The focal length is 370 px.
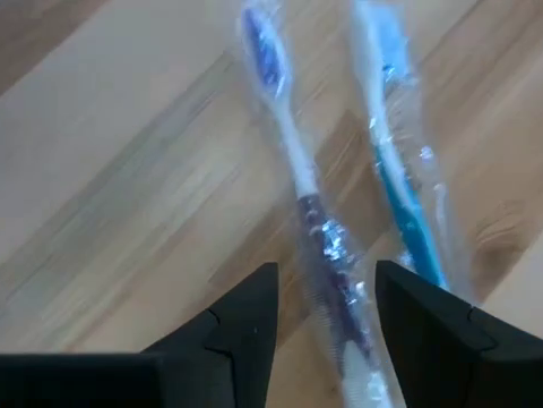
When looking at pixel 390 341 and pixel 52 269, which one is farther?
pixel 52 269

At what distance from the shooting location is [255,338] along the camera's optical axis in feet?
0.234

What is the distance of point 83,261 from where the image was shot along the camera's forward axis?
12.6cm

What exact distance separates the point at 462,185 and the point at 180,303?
0.108 meters

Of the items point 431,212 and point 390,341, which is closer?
point 390,341

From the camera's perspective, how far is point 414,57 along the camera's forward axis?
0.443ft

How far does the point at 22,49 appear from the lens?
13.5 centimetres

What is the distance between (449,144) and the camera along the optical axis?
0.430 feet

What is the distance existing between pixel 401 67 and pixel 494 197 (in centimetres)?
6.0

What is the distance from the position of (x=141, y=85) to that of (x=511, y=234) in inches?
5.66

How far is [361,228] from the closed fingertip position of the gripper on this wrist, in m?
0.026

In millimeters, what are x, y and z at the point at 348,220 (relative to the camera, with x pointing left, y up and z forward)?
(-27, -6, 128)

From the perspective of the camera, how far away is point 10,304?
0.124 m

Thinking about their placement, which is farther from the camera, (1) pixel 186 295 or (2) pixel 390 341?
(1) pixel 186 295

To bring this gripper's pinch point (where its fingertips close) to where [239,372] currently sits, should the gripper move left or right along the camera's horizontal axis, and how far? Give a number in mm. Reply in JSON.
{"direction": "left", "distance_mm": 23}

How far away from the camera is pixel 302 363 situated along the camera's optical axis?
12.2 centimetres

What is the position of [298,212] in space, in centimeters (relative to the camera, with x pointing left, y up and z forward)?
(-0.9, -0.3, 12.8)

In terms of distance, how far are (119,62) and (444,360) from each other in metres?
0.136

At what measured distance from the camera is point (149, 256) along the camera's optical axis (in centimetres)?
12.6

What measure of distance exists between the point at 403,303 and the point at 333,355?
4.9 cm

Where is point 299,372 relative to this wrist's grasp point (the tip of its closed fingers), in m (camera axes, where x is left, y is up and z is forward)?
(0.009, -0.036, 0.013)

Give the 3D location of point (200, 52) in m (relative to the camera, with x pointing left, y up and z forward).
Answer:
(0.025, 0.055, 0.135)

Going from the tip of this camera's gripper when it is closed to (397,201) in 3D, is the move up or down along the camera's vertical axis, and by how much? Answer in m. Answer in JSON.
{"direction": "up", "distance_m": 0.021}

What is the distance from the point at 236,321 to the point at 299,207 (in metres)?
0.065

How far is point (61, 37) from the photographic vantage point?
0.136 meters
